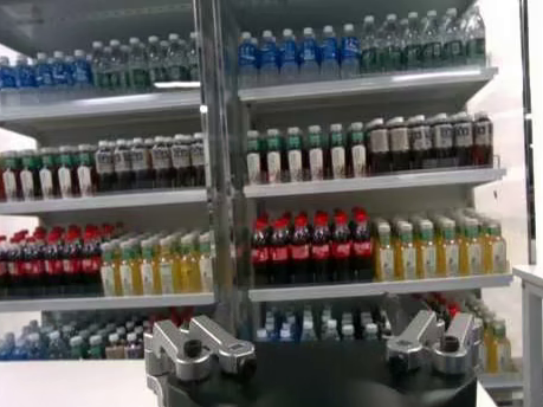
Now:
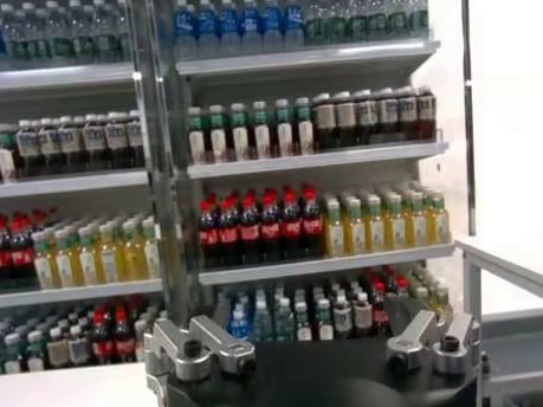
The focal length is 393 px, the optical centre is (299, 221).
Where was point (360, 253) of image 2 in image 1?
[410, 279]
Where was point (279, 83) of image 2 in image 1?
[335, 109]
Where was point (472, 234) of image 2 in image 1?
[532, 263]
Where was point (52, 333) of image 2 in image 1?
[111, 338]
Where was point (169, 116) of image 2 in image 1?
[229, 139]
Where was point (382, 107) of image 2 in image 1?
[437, 132]
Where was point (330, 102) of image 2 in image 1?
[384, 127]
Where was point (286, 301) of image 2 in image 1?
[334, 323]
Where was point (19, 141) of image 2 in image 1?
[97, 159]
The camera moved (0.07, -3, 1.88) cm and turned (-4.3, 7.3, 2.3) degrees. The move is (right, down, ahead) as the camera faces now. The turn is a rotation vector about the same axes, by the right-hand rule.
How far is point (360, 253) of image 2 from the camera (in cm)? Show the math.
Same point in image 1: (410, 279)
Lens distortion: small
Without the rotation = (410, 279) rotated by (4.3, -7.3, -2.3) degrees = (358, 245)
Shift in y = 245 − 253 = -8 px, too small to triangulate
Depth ≈ 133.5 cm
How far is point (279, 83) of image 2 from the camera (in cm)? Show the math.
Same point in image 1: (335, 109)
Lens distortion: small
Without the rotation = (335, 109) rotated by (4.3, -7.3, -2.3) degrees = (280, 76)
Shift in y = 76 − 83 = -7 px, too small to triangulate
Depth ≈ 152.4 cm
